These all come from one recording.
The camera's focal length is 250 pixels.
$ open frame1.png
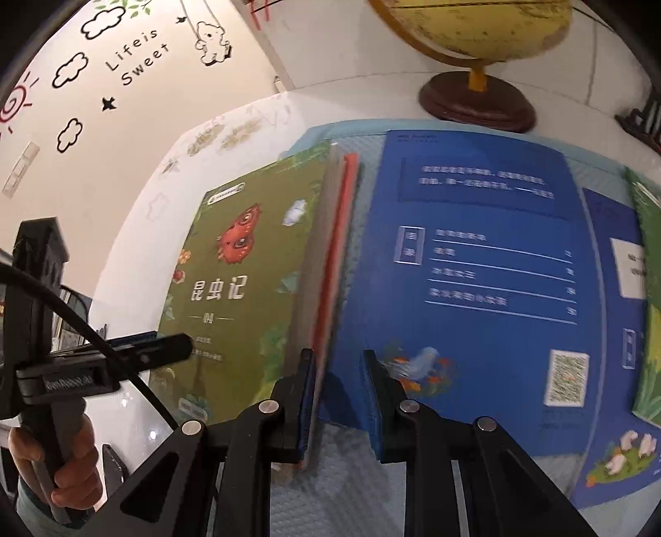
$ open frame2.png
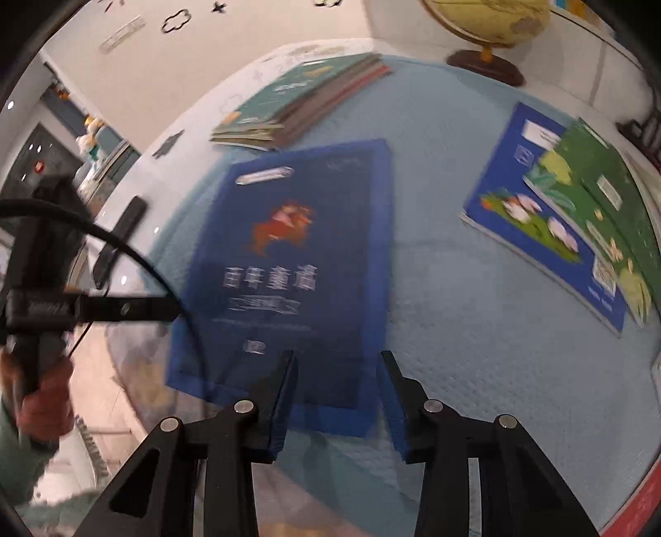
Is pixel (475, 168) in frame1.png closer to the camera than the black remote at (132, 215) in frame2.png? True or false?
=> true
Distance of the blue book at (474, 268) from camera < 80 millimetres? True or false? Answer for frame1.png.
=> false
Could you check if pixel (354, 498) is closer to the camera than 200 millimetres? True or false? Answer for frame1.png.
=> true
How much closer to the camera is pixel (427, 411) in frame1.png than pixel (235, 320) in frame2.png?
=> 95 millimetres
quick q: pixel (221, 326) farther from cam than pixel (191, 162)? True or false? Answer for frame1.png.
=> false
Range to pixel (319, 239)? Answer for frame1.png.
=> roughly 155 millimetres
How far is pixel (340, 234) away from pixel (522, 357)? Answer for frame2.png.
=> roughly 142 millimetres
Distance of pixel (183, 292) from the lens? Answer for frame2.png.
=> roughly 191 millimetres
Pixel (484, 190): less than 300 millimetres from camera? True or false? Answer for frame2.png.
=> true
